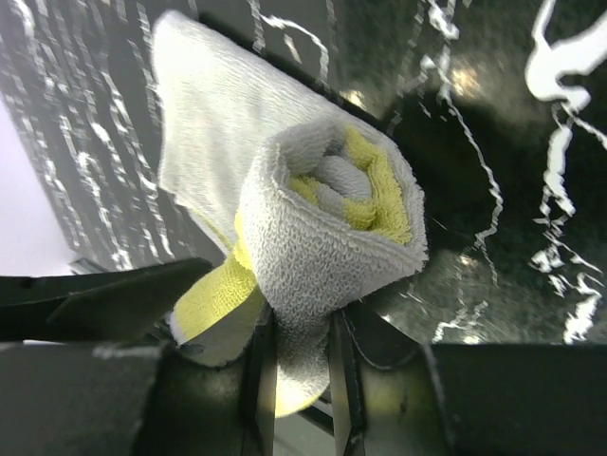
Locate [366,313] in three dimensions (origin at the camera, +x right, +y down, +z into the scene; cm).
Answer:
(1.6, 2.2, 9.9)

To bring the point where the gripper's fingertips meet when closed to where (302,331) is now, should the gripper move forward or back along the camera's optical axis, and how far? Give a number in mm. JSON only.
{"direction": "back", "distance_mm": 31}

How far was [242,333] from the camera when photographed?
3.34 inches

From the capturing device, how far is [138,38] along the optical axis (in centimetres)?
22.9

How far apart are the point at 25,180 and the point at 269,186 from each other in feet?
2.087

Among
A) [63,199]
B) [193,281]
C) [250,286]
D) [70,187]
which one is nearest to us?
[250,286]

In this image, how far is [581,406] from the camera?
0.100 ft

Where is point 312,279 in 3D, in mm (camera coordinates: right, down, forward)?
(1, 14, 108)

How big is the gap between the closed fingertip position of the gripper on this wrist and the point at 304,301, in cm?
3.8

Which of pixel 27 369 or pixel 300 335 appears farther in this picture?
pixel 300 335

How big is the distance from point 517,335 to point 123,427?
0.143 metres

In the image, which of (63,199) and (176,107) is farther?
(63,199)

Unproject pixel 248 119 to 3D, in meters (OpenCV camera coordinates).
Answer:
(-0.030, -0.057, 0.189)

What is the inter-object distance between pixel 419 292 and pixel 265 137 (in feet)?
0.340

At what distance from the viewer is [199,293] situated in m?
0.158

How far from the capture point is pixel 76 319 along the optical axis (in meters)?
0.176

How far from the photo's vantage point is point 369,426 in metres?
0.061

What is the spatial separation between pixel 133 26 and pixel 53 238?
517 mm

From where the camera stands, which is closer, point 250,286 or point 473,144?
point 473,144

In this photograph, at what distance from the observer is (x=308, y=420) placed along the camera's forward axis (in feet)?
0.899

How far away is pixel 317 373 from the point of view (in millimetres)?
134

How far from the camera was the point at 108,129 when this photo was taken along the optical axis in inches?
12.37

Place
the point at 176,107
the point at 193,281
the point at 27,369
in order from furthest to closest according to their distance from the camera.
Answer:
the point at 176,107 > the point at 193,281 > the point at 27,369

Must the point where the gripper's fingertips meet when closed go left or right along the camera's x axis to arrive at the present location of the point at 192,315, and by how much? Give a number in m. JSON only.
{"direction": "left", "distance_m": 0.047}

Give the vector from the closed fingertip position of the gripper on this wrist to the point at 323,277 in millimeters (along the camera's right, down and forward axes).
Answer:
(7, -6, -42)

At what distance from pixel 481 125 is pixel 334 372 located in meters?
0.089

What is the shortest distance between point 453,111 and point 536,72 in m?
0.025
